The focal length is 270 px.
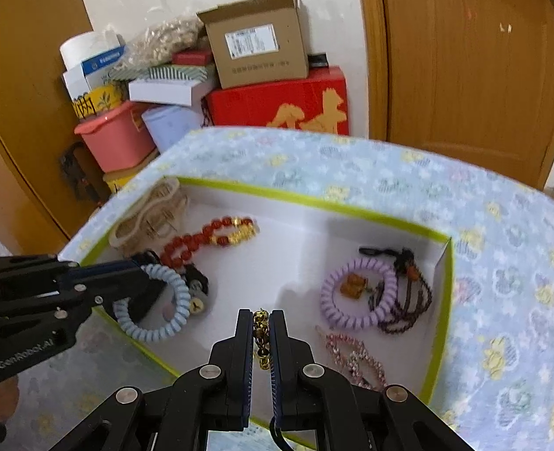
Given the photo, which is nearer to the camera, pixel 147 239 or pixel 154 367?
pixel 154 367

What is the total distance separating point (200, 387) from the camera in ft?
0.202

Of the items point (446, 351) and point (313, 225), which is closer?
point (446, 351)

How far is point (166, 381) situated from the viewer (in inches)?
5.80

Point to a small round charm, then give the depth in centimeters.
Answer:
(198, 305), 17.4 centimeters

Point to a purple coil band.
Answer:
(356, 294)

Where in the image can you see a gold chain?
[261,342]

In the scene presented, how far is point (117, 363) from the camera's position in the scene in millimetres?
159

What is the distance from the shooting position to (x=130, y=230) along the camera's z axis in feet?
0.719

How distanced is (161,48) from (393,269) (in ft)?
2.390

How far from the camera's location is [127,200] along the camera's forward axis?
31.7 cm

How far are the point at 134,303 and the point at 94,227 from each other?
0.180 metres

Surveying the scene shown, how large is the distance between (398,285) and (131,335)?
17.9 cm

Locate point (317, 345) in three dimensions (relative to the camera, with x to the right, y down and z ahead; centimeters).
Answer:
(2.6, 7.4, 15.4)

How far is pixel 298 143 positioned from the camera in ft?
1.103

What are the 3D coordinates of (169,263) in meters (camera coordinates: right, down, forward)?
(-0.090, 0.031, 0.212)

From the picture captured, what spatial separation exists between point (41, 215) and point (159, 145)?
445 mm

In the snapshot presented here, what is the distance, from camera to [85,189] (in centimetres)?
73.5

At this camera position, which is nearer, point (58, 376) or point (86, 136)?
point (58, 376)

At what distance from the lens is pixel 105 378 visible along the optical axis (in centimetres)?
15.0
